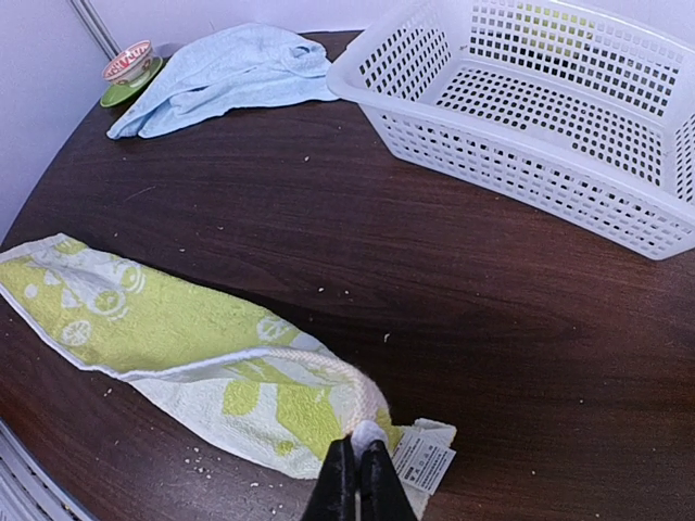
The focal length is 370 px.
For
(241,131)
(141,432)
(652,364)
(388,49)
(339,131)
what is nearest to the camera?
(652,364)

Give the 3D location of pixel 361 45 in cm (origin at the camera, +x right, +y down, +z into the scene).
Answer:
(0.7, -18.6, 28.5)

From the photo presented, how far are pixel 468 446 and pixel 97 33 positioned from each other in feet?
3.27

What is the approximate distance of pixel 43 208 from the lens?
47.0 centimetres

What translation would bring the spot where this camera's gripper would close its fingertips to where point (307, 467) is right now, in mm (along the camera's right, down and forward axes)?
(-31, 82, 122)

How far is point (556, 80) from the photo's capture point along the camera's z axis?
35.2 centimetres

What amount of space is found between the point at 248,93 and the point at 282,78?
0.172ft

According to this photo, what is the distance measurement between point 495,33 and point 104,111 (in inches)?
27.64

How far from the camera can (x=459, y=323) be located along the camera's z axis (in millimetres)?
260

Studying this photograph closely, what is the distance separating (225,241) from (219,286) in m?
0.05

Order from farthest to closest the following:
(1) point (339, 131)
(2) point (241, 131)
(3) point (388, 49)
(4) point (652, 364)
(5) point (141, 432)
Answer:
(2) point (241, 131) > (1) point (339, 131) > (3) point (388, 49) > (5) point (141, 432) > (4) point (652, 364)

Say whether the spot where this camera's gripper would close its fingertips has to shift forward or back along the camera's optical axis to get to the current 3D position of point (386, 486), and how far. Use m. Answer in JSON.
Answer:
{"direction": "back", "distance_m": 0.025}

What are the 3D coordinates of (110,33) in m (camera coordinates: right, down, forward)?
(-0.563, -0.523, 0.612)

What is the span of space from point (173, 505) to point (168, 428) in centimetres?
6.7

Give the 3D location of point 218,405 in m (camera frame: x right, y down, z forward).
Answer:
(-0.091, 0.100, 0.225)

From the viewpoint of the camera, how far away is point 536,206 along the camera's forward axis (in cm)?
28.3

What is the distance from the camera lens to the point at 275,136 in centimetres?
40.4

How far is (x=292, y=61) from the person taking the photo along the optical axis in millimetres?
433

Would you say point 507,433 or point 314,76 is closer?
point 507,433

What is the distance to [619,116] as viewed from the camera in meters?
0.32

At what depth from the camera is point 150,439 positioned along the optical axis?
25.8cm

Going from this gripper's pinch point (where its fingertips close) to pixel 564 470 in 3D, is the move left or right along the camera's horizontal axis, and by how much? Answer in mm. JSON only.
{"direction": "right", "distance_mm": 142}

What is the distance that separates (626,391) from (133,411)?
40.6 centimetres

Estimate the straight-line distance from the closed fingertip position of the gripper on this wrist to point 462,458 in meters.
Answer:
0.16

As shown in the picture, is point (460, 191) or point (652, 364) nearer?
point (652, 364)

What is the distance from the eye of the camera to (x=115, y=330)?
273 mm

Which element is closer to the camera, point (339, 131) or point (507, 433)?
point (507, 433)
